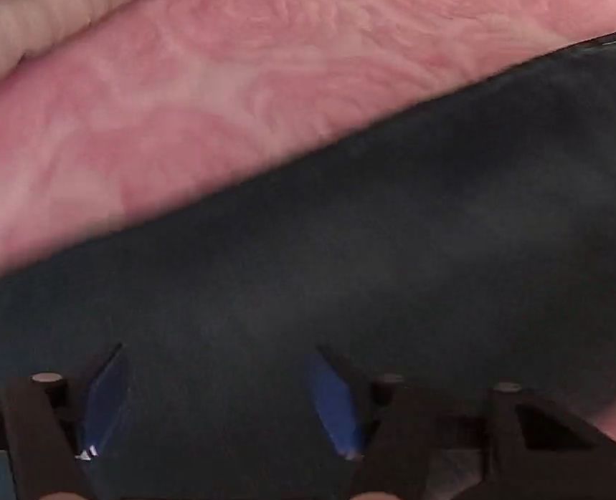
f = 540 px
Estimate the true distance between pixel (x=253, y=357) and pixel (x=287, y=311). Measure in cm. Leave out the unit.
2.8

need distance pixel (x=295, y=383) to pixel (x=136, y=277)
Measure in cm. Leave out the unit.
9.6

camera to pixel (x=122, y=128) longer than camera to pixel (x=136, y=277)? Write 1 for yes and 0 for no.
1

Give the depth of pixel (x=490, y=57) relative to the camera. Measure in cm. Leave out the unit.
37.3

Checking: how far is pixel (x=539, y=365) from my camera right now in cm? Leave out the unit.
24.5

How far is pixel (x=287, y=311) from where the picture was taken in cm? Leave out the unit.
25.5

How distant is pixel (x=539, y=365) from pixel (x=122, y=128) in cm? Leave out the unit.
27.6

